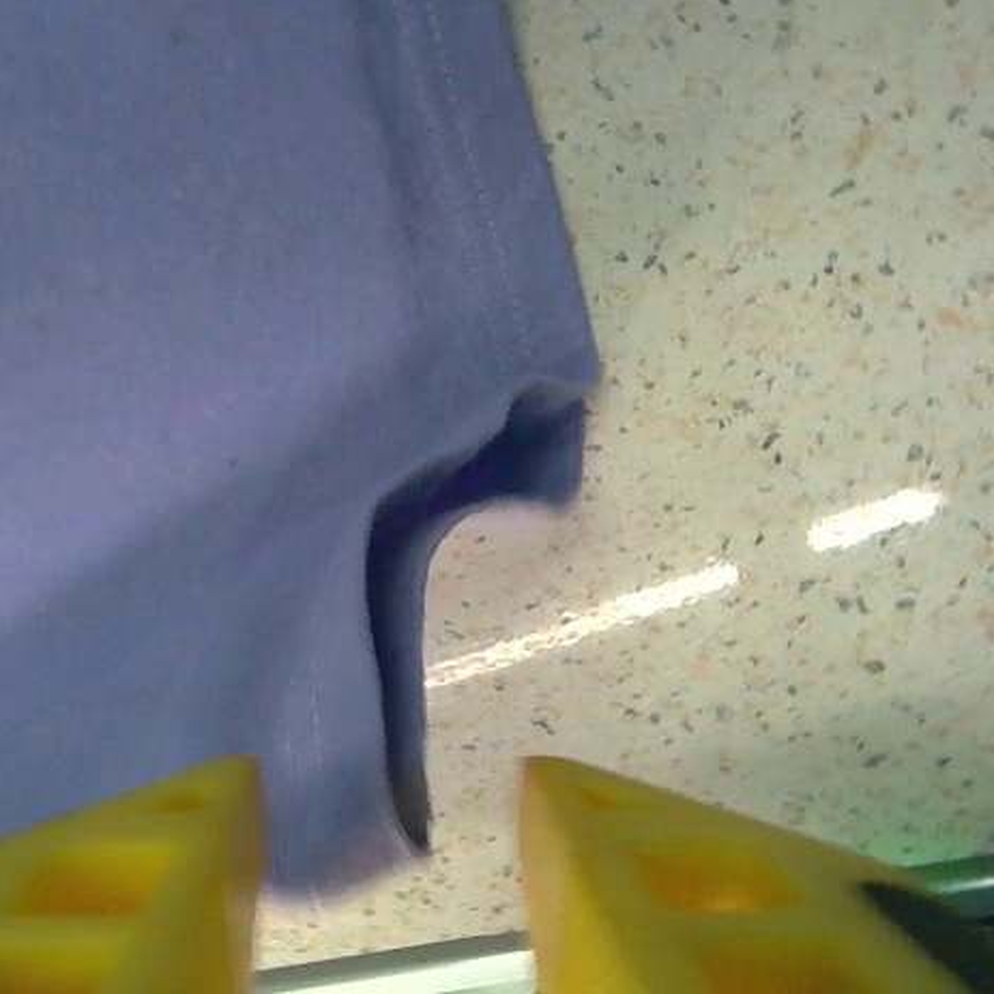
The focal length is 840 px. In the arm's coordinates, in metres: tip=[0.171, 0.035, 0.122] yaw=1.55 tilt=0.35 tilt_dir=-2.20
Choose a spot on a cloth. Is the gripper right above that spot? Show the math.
Cloth: at (134, 297)
Going straight down, the gripper lands at: (528, 514)
Offset right in the picture ≈ -0.100 m
Offset up in the picture ≈ 0.051 m
Picture right, in the arm's axes = (cos(yaw), sin(yaw)) = (cos(1.55), sin(1.55)) = (0.021, 1.000)
Picture up, in the arm's axes = (-sin(yaw), cos(yaw)) = (-1.000, 0.021)
Move = offset right × picture right + offset up × picture up = -0.100 × (0.021, 1.000) + 0.051 × (-1.000, 0.021) = (-0.053, -0.099) m
Target = tip + move = (0.171, 0.035) + (-0.053, -0.099) = (0.118, -0.064) m
Distance to move = √((-0.053)² + (-0.099)²) = 0.112 m
Lined up (within 0.02 m)? 0.112 ≥ 0.02, so no
